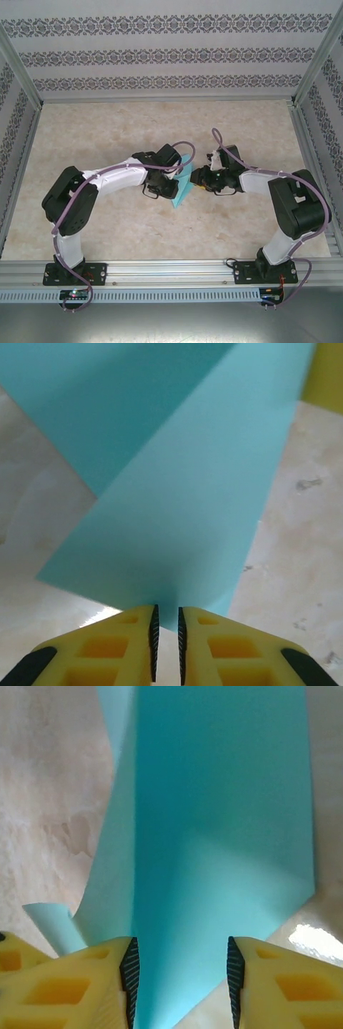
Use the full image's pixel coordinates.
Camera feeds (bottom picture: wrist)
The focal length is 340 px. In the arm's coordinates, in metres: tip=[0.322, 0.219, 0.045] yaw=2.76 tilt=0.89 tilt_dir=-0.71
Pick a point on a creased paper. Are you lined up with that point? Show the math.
Creased paper: pixel (216, 786)
Going straight down, the gripper lands at: (256, 917)
Gap right in the picture ≈ -0.020 m
Gap up in the picture ≈ 0.042 m
Picture right, in the arm's axes = (cos(yaw), sin(yaw)) = (cos(2.76), sin(2.76)) = (-0.928, 0.372)
Picture up, in the arm's axes = (-sin(yaw), cos(yaw)) = (-0.372, -0.928)
Move = gap right × picture right + gap up × picture up = -0.020 × (-0.928, 0.372) + 0.042 × (-0.372, -0.928) = (0.003, -0.046) m
Goal = tip + move = (0.322, 0.219) + (0.003, -0.046) = (0.325, 0.173) m
Distance to move = √(0.003² + (-0.046)²) = 0.046 m
Lined up (within 0.02 m)? 0.046 ≥ 0.02, so no
